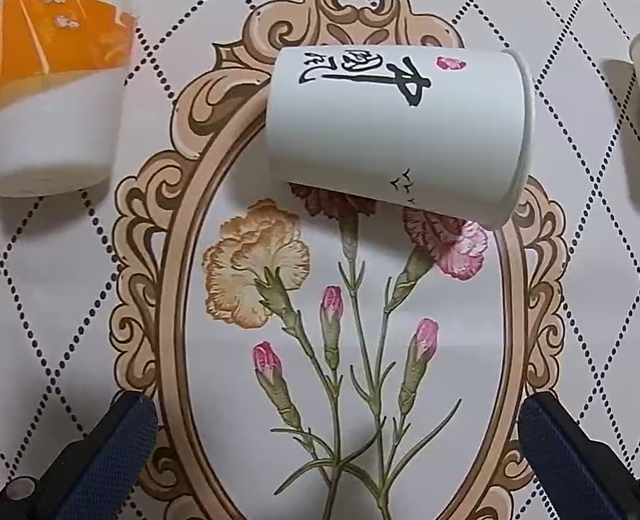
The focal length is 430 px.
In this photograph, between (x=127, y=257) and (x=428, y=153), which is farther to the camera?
(x=127, y=257)

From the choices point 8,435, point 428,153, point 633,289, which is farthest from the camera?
point 633,289

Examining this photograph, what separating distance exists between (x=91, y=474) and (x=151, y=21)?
0.691 ft

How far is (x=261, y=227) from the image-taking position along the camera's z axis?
0.18 metres

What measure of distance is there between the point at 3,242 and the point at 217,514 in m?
0.17

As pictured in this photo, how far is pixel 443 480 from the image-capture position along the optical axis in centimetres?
18.0

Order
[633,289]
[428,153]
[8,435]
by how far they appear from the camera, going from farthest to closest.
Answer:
[633,289], [8,435], [428,153]

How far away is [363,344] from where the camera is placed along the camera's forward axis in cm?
18.3

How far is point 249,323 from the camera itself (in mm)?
181

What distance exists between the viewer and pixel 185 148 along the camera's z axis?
0.19 m

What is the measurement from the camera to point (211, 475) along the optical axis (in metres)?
0.17

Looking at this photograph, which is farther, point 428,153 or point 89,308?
point 89,308

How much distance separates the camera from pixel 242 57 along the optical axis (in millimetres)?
192

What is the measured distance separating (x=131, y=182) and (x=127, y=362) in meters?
0.08

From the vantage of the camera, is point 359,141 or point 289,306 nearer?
point 359,141

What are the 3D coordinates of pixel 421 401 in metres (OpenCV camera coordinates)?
(0.045, 0.063, 0.183)

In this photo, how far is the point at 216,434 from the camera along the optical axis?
0.572ft

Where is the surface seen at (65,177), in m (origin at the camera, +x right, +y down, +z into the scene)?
(-0.100, -0.033, 0.149)

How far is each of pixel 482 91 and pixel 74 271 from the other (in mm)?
182

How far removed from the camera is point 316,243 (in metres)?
0.18

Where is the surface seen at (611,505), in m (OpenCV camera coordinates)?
(0.050, 0.043, 0.054)

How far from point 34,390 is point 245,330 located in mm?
110

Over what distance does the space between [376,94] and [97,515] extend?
13.7 centimetres
